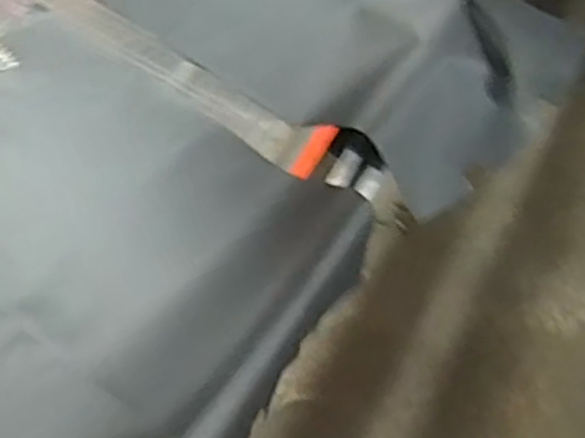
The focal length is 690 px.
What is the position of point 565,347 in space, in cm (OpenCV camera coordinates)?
(63.2, 30.6, 181.0)

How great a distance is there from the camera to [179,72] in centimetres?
89.7

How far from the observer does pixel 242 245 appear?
0.747 meters

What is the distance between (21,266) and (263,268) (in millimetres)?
269

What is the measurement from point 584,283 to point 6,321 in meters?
1.539

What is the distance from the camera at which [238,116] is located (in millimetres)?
890

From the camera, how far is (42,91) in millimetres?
831

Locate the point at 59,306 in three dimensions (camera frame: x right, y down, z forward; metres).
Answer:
(-0.250, 0.094, 0.712)

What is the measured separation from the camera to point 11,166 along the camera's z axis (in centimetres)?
78.2

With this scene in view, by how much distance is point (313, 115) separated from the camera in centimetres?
87.9

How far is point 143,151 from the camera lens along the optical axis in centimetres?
83.1

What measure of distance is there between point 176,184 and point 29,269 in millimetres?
201

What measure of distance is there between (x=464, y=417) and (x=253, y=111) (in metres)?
1.055

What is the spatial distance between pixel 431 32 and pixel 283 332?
47.9 cm

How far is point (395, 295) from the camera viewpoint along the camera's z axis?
65.28 inches

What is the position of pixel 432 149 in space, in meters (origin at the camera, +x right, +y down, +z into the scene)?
(0.166, -0.085, 0.902)

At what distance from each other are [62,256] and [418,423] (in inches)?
42.86

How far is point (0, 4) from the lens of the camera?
88.5cm
